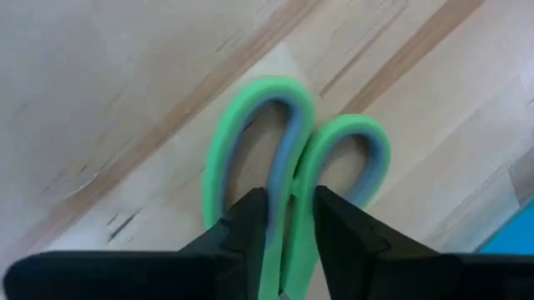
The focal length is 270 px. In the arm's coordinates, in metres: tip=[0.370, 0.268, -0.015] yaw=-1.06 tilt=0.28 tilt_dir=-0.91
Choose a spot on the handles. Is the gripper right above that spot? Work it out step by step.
Handles: pixel (287, 180)
Where the gripper would land: (294, 199)
Offset right in the image ≈ -0.007 m
Offset up in the image ≈ 0.014 m
Image right, in the arm's axes = (cos(yaw), sin(yaw)) = (cos(-1.06), sin(-1.06)) = (0.489, -0.872)
Image up, in the arm's axes = (-sin(yaw), cos(yaw)) = (0.872, 0.489)
Move = offset right × image right + offset up × image up = -0.007 × (0.489, -0.872) + 0.014 × (0.872, 0.489) = (0.009, 0.013) m
Target = tip + move = (0.370, 0.268) + (0.009, 0.013) = (0.379, 0.281) m
Length of the move = √(0.009² + 0.013²) = 0.016 m
Lined up (within 0.02 m)? 0.016 < 0.02, so yes
